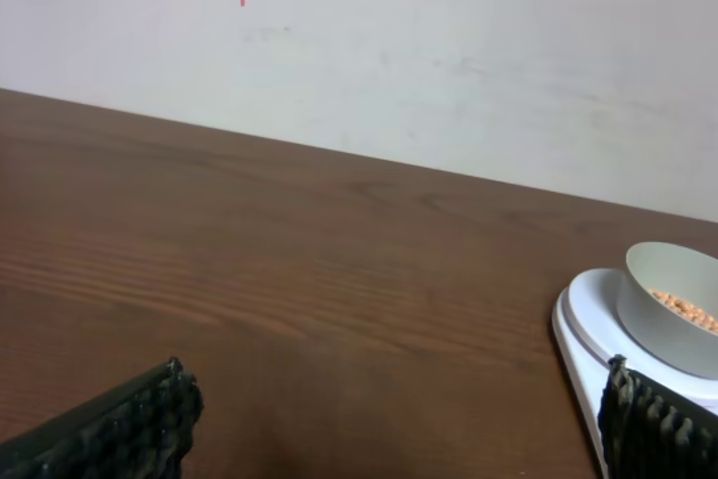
With the gripper as reference, the bowl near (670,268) sits to the right.
The distance from the fingertips to the scale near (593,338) is 26.8 centimeters.
Moving straight along its axis, the tool tip reaches the level of the bowl after 24.6 centimeters.
